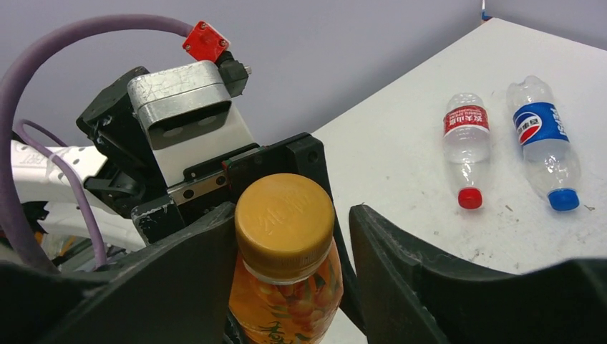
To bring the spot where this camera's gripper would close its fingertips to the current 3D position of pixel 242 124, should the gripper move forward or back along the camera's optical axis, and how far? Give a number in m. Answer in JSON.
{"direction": "forward", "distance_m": 0.040}

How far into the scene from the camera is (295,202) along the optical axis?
12.1 centimetres

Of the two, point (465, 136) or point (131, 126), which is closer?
point (131, 126)

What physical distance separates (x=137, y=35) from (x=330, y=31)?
1.197 ft

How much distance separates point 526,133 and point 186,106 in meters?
0.512

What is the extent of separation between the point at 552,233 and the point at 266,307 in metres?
0.451

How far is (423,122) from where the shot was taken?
0.623 m

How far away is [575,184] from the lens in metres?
0.412

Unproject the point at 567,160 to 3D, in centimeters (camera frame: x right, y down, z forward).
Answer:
(36.5, -1.6, 42.0)

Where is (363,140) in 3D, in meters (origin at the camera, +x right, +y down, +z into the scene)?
(0.131, -0.066, 0.658)

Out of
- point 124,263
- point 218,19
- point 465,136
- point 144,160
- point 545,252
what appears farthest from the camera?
point 218,19

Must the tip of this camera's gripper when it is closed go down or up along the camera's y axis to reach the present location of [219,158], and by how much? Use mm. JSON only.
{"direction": "up", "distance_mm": 26}

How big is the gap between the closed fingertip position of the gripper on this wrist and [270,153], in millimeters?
52

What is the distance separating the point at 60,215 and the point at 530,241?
2.070 ft

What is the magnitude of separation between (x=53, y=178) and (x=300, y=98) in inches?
19.98

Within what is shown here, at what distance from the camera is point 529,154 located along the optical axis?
0.456m

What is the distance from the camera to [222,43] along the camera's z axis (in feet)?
0.526

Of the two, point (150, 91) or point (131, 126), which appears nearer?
point (150, 91)

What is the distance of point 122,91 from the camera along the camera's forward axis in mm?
206

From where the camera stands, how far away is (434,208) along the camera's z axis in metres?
0.502

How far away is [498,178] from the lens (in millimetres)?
490

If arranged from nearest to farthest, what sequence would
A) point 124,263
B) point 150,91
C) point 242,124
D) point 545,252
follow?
point 124,263 → point 150,91 → point 242,124 → point 545,252

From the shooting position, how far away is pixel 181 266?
3.07 inches

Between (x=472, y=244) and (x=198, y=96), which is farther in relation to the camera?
(x=472, y=244)

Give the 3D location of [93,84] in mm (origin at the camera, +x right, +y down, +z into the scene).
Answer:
(-364, -153, 539)

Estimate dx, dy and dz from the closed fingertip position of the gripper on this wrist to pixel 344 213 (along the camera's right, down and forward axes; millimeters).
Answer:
(81, 58, 413)

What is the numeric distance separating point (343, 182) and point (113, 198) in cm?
41.4
